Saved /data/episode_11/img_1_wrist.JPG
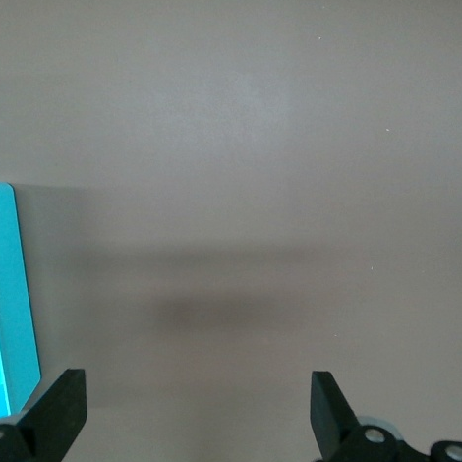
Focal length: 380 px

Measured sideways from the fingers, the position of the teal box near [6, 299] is 268 millimetres left.
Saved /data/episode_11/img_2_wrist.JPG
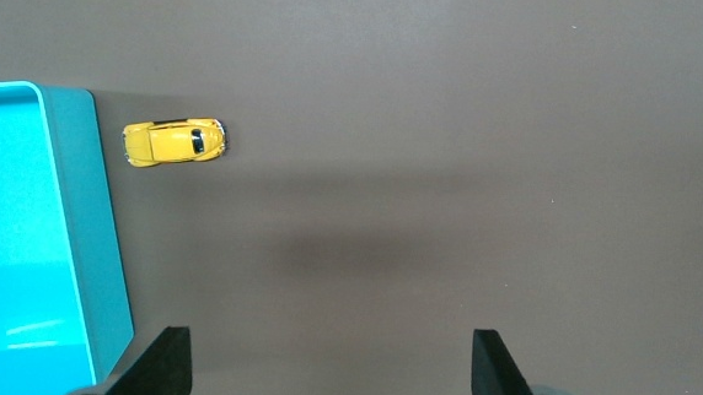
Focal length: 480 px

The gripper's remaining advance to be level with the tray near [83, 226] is 297 millimetres.
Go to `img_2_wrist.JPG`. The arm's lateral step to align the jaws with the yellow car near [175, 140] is 189 millimetres left.
